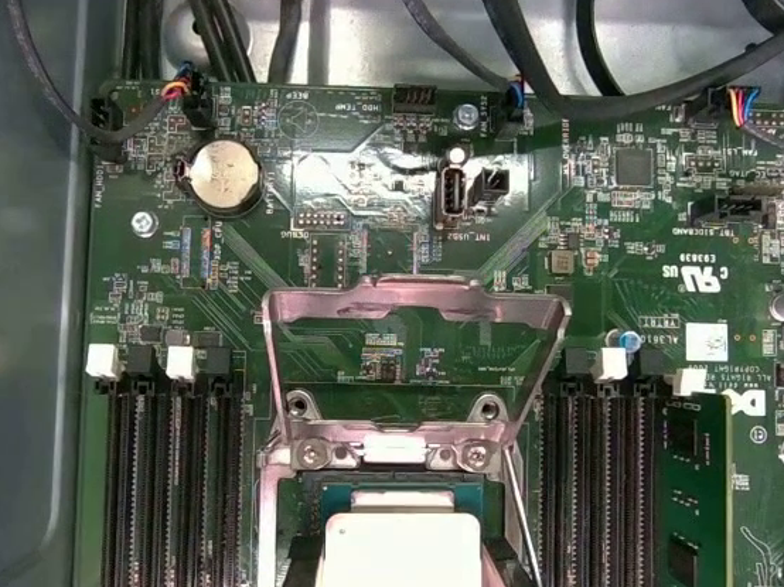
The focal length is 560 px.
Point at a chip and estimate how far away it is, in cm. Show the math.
Location: (633, 163)
Opposite edges: (616, 167), (653, 167)
Span in the image = 653 - 616 = 37 px
Real span ≈ 1.1 cm
Distance from the camera = focal length * real span / span in the image = 560 * 1.1 / 37 = 16.6 cm
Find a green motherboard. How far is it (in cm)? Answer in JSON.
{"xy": [661, 219], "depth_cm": 17.0}
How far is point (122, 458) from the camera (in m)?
0.157
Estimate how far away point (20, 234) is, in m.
0.135
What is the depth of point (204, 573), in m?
0.158
